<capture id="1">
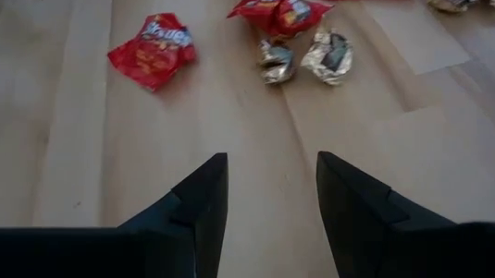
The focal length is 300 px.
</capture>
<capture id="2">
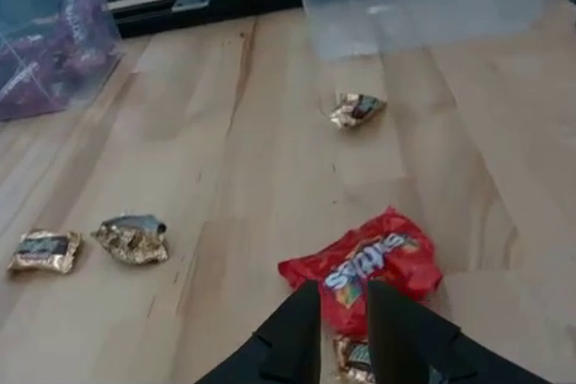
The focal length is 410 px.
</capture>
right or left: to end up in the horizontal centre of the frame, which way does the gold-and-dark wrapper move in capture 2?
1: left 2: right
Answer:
2
